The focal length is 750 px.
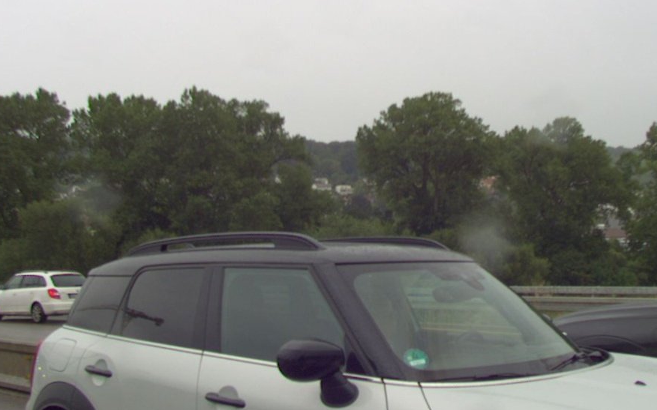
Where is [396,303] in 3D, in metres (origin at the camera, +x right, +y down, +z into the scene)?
(0.39, 0.55, 4.21)

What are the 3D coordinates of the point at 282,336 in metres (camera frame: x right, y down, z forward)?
(-0.26, 0.74, 4.32)

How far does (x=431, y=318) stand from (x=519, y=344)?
545mm

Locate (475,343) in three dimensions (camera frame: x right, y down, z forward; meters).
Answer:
(0.78, 0.72, 3.90)

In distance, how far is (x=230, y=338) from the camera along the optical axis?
5.13 metres

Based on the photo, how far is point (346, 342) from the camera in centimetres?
457

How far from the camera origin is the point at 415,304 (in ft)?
13.8

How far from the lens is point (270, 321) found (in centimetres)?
441

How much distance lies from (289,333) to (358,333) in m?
0.42

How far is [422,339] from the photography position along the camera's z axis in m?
4.07

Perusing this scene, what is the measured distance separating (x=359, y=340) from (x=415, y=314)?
67 centimetres

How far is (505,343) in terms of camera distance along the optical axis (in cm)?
382

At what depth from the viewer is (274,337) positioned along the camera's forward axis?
14.7ft

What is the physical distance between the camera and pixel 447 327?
161 inches

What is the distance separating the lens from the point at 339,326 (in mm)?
4613
